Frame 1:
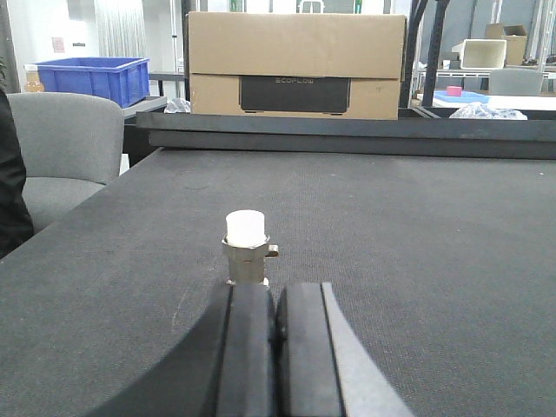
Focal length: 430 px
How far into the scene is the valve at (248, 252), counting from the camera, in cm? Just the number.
35.3
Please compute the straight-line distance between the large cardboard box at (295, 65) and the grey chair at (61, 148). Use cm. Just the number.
73.4
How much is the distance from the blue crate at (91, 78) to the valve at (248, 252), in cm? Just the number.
133.9
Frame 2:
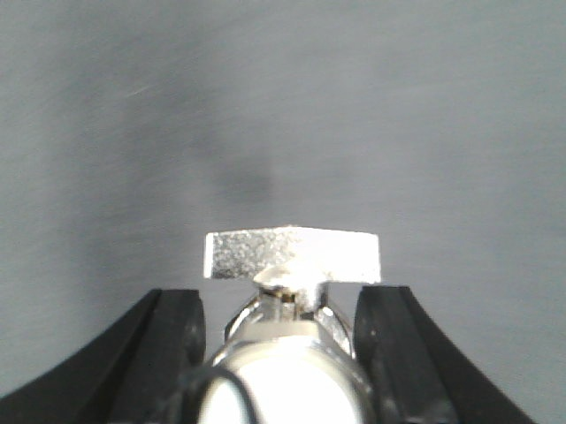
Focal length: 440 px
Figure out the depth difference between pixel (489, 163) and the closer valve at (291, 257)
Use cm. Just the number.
14.5
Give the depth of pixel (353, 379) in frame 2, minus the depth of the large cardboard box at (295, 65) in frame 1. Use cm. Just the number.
-83.8
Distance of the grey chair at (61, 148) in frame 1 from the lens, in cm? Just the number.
123.6
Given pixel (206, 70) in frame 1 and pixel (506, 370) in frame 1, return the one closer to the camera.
pixel (506, 370) in frame 1
